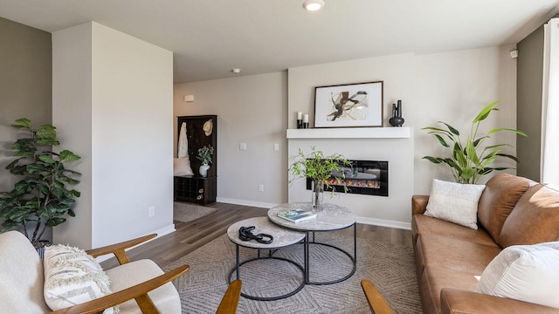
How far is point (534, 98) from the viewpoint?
2781 mm

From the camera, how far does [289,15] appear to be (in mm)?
2453

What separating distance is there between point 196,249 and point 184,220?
3.87ft

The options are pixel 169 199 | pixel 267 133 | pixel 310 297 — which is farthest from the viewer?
pixel 267 133

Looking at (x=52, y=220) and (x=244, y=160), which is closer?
(x=52, y=220)

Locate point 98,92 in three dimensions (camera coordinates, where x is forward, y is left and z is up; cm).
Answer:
(261, 180, 64)

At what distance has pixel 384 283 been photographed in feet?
7.07

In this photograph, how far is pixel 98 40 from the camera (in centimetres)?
261

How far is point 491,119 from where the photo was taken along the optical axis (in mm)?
3361

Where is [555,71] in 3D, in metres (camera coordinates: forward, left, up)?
(2.34, -2.45, 0.76)

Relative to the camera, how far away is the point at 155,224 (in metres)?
3.27

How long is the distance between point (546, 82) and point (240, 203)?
428 centimetres

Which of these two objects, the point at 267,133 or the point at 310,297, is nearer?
the point at 310,297

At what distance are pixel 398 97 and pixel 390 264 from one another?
220 cm

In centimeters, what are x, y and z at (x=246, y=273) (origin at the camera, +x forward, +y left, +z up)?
(233, 29, -103)

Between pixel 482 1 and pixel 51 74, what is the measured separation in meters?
4.26

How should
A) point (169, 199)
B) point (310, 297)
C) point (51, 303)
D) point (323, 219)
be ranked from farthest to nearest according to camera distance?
point (169, 199)
point (323, 219)
point (310, 297)
point (51, 303)

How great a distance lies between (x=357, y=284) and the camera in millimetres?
2154

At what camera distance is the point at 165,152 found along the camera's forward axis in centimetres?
341

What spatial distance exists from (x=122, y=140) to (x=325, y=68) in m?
2.88

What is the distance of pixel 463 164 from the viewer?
3152mm

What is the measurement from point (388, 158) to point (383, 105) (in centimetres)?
73
